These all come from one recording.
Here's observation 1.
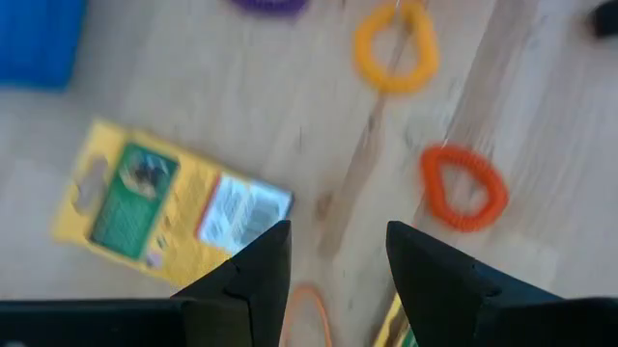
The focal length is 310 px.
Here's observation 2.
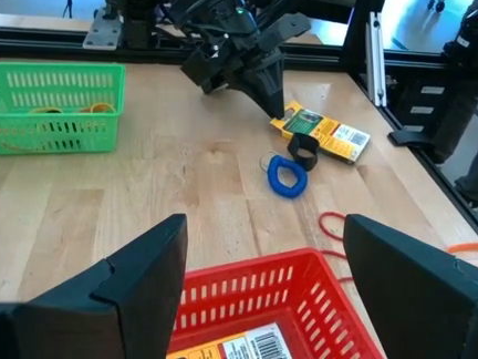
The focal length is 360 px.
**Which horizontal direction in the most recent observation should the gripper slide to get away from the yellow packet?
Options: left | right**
left

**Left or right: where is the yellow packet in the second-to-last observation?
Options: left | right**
left

